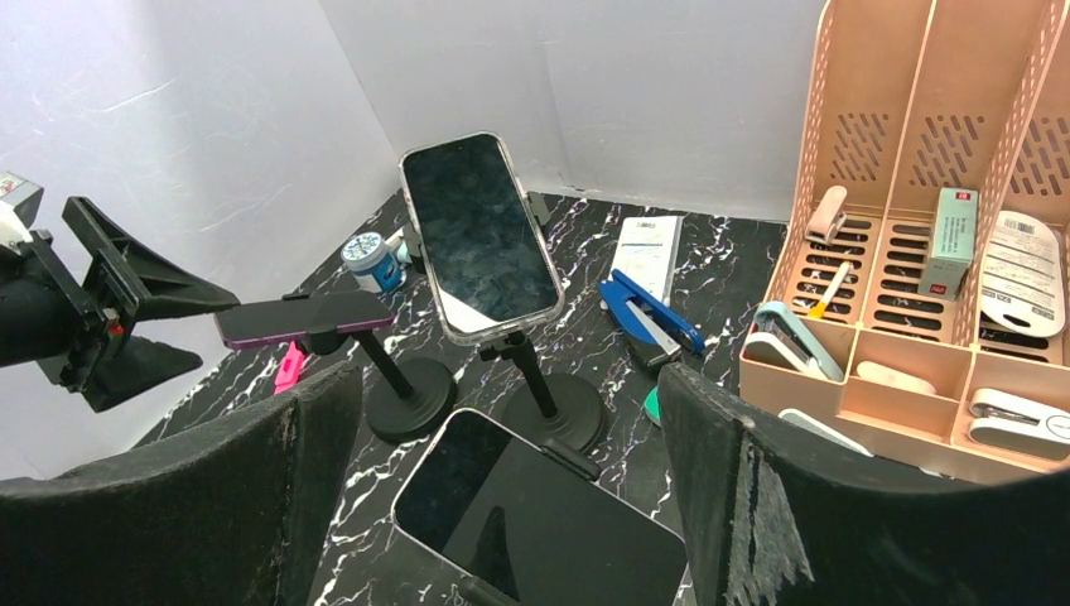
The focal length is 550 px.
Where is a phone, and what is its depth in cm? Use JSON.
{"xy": [492, 274], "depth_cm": 33.5}
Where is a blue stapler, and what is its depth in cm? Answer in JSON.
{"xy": [651, 331], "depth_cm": 59.9}
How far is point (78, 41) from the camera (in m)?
0.643
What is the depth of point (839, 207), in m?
0.628
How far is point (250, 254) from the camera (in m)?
0.872
